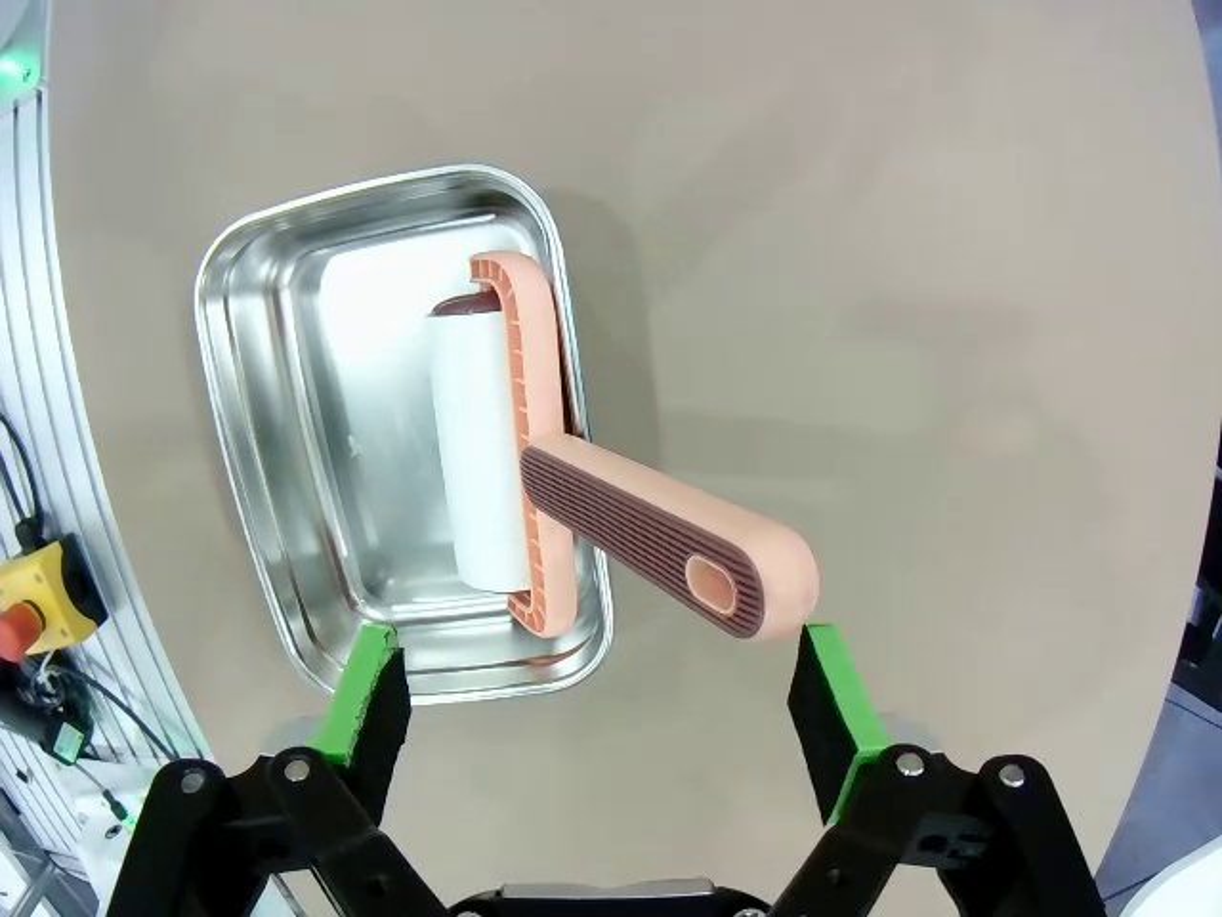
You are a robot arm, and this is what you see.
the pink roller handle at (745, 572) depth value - 14 centimeters
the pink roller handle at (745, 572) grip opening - 2 centimeters
